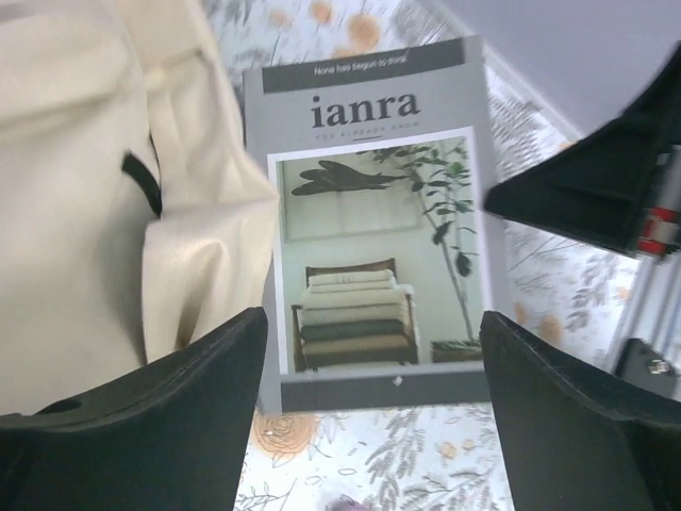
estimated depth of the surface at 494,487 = 0.351 meters
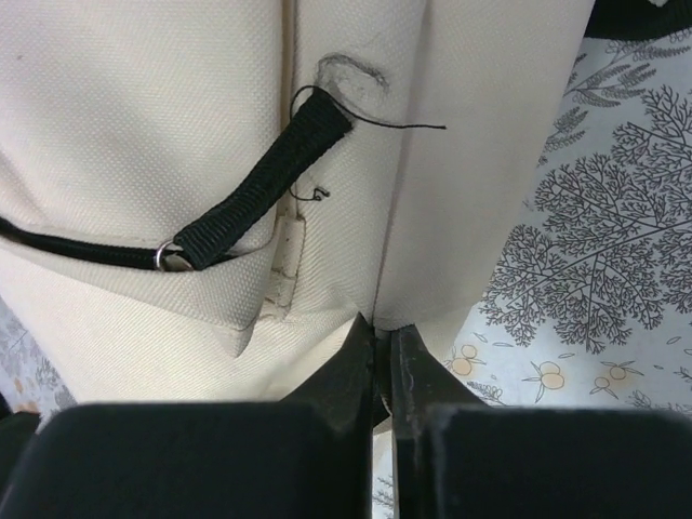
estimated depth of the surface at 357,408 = 0.077 meters
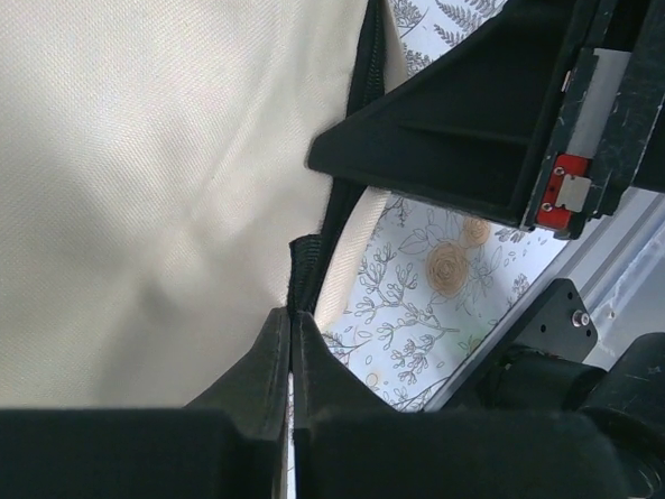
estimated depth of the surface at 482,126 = 0.164 meters
